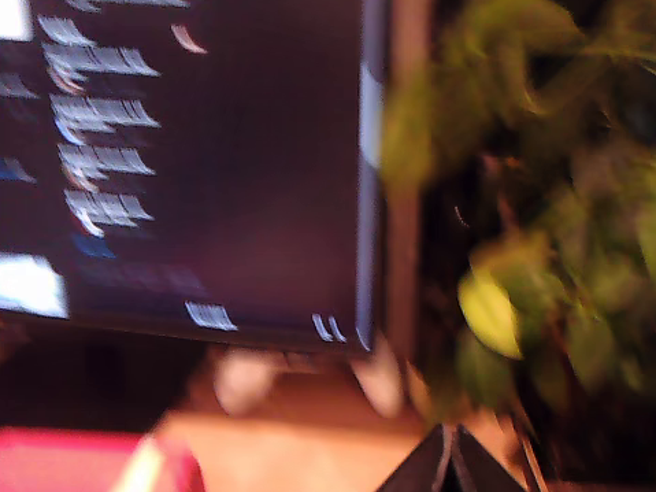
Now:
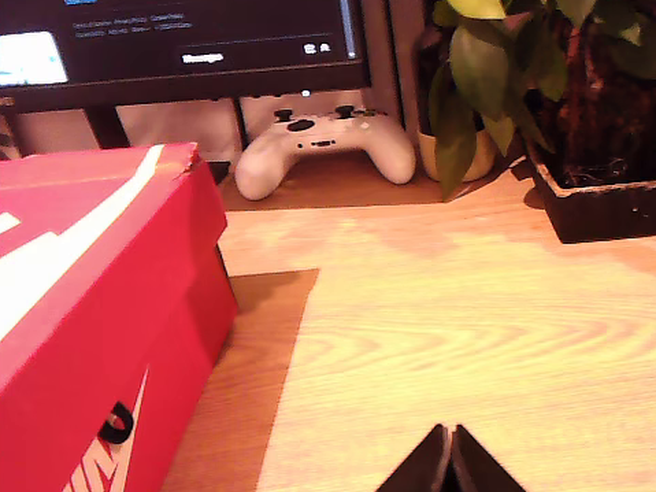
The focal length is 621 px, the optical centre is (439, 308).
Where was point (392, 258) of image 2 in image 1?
out of view
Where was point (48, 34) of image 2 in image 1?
[56, 275]
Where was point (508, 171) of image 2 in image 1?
[492, 416]
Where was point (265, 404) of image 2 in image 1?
out of view
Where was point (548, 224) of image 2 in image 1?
out of view
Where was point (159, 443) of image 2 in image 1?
out of view
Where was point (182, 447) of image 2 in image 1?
out of view
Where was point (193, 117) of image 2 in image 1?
hidden
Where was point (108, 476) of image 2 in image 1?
out of view
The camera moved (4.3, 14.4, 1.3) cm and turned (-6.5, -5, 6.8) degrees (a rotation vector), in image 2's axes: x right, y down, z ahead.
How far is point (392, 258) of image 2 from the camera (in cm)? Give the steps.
Match in image 1: out of view, so can't triangulate
Depth ≈ 44.8 cm
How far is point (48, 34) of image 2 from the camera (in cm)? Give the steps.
Match in image 1: (56, 275)
Lens distortion: small
With the camera's turn undone = (56, 275) rotated by (6.5, 5, -6.8) degrees = (119, 248)
Disparity in y = 248 - 34 = 214 px
Pixels from centre = 248 - 308 = -60 px
Depth = (focal length · move down - pixels from centre · move ahead) / disparity = (621 · 14.4 - (-60) · 1.3) / 214 = (8942.4 - (-78)) / 214 = 9020.4 / 214 = 42.2 cm
